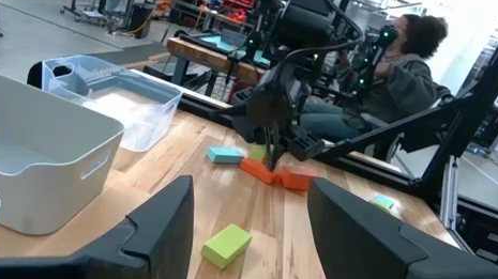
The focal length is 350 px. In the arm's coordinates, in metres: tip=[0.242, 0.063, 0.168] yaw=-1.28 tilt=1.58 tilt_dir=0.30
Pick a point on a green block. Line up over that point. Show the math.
Green block: at (228, 243)
Going straight down, the gripper lands: below the picture
Error right in the picture: about 0.041 m
Error up in the picture: about 0.206 m
Picture right, in the arm's axes = (cos(yaw), sin(yaw)) = (cos(-1.28), sin(-1.28)) = (0.287, -0.958)
Picture up, in the arm's axes = (-sin(yaw), cos(yaw)) = (0.958, 0.287)
Move = error right * picture right + error up * picture up = 0.041 * (0.287, -0.958) + 0.206 * (0.958, 0.287) = (0.209, 0.020) m
New position = tip + move = (0.242, 0.063) + (0.209, 0.020) = (0.451, 0.083) m
Length of the move = sqrt(0.209^2 + 0.020^2) = 0.210 m
Lined up before the move (within 0.02 m)? 0.210 >= 0.02, so no
